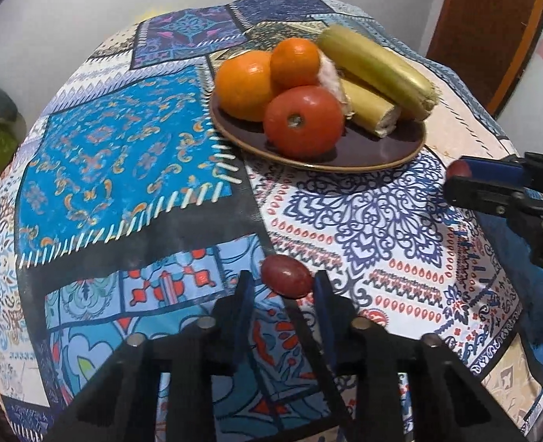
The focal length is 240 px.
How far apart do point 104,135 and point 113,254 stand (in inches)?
5.19

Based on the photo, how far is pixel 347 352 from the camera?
6.6 centimetres

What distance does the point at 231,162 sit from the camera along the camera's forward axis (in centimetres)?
16.3

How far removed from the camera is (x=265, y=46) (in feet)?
0.918

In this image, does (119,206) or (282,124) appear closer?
(282,124)

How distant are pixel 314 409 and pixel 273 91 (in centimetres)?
18.9

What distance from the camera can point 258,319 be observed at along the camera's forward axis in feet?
0.387

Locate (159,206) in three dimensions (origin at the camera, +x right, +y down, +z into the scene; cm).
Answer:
(-7.5, -0.9, 14.8)

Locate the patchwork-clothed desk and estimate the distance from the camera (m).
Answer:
[382, 215], 0.147 m

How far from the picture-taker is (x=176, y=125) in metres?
0.180

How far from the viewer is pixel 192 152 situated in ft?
0.538

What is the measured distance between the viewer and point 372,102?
15.6 cm

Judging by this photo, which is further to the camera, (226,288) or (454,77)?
(454,77)

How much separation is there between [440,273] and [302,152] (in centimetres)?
11.5

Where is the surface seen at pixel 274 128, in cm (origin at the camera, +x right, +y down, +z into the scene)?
(0.1, -5.4, 13.2)

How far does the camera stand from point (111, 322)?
0.110 metres

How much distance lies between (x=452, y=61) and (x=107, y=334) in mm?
2280

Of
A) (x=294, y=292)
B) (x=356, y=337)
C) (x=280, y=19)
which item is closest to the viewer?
(x=356, y=337)
